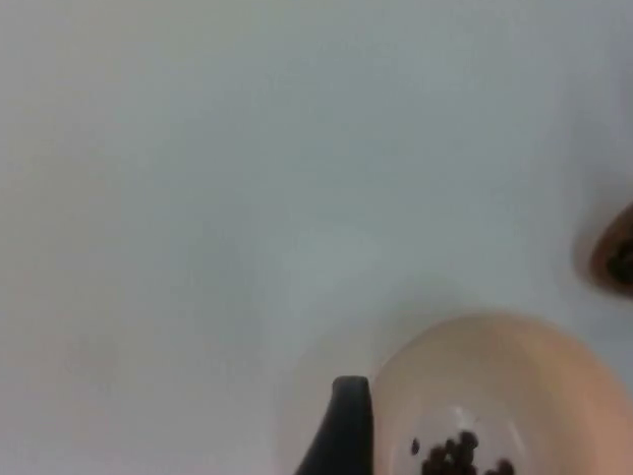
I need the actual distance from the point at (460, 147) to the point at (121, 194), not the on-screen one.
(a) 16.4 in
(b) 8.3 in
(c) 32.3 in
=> (b) 8.3 in
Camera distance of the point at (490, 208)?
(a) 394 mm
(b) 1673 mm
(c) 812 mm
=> (a) 394 mm
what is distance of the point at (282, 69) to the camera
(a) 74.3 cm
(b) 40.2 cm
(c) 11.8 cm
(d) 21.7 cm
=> (b) 40.2 cm
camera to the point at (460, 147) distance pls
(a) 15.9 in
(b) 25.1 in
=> (a) 15.9 in
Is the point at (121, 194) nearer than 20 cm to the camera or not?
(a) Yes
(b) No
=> (b) No
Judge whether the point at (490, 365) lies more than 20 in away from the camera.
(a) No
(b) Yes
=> (a) No
